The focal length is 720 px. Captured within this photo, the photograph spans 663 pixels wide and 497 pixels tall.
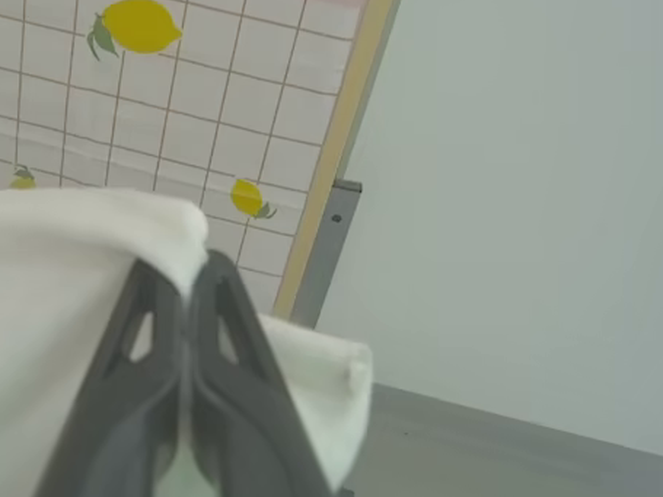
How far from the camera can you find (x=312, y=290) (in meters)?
0.944

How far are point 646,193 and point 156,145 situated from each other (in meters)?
0.549

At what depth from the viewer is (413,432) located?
3.619ft

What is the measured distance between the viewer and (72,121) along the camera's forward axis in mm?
658

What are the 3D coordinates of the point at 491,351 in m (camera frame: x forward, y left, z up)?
(1.014, -0.200, -0.131)

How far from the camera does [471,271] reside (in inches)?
37.40

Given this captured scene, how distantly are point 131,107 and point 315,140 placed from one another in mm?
174

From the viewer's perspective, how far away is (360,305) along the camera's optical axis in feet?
3.214

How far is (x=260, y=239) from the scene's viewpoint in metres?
0.723

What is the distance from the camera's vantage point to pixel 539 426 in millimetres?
1078

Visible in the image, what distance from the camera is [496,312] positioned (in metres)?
0.981

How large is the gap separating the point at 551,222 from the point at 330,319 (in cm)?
29.2

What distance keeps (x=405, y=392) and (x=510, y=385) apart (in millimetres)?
133

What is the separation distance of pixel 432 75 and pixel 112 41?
359 millimetres

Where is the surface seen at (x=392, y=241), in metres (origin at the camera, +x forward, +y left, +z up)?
(0.927, -0.073, 0.011)

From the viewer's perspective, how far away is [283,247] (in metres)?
0.727

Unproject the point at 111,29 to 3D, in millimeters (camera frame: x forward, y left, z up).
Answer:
(613, 192, 197)

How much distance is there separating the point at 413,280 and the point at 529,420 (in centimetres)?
27.4
